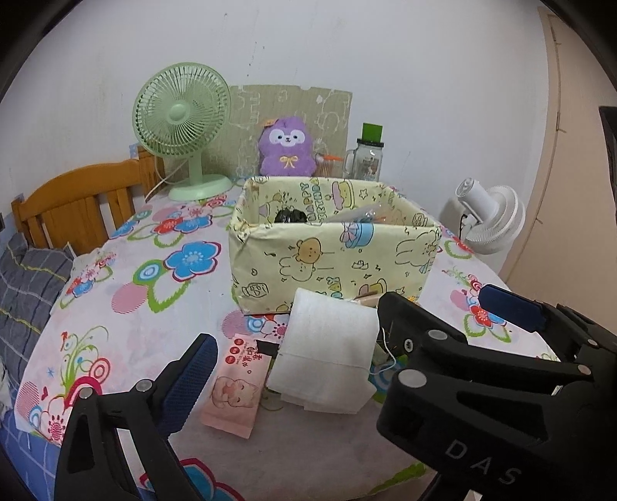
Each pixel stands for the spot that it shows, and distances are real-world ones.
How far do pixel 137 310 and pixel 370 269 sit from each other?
255mm

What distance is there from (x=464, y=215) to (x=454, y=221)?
0.666ft

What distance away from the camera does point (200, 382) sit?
0.283 ft

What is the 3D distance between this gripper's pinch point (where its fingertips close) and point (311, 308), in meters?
0.050

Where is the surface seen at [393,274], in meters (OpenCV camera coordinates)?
(0.079, 0.006, 0.219)

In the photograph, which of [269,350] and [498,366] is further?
[269,350]

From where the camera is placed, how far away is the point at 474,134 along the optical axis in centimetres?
64.8

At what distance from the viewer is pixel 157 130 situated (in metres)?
0.341

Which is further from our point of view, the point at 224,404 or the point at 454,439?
the point at 224,404

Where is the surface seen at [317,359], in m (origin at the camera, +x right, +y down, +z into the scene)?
(0.005, 0.066, 0.164)

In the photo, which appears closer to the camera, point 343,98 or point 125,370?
point 125,370

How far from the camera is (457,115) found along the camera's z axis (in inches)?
23.68

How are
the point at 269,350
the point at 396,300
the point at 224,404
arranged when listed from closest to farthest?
1. the point at 396,300
2. the point at 224,404
3. the point at 269,350

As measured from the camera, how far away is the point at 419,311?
88 mm

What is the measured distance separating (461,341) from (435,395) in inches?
1.20

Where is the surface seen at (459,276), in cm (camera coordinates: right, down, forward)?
(22.6, 1.2, 31.2)

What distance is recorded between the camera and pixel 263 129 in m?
0.573

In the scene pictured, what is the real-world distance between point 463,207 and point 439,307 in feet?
2.692

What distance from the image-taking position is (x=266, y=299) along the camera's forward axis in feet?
0.698

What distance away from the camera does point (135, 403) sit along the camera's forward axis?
2.02 inches

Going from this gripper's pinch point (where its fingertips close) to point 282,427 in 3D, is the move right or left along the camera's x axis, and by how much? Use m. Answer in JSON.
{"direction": "left", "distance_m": 0.021}

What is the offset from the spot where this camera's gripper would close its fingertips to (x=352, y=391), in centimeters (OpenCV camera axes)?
(3.0, 5.5, 2.5)

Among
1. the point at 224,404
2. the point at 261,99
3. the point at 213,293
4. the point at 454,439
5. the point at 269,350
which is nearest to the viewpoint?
the point at 454,439

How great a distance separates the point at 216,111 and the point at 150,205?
0.271 m

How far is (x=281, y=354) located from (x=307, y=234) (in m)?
0.092

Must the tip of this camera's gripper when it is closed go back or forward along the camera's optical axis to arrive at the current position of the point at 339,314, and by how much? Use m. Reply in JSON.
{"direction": "forward", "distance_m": 0.050}

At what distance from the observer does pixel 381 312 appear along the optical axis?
11.2 cm
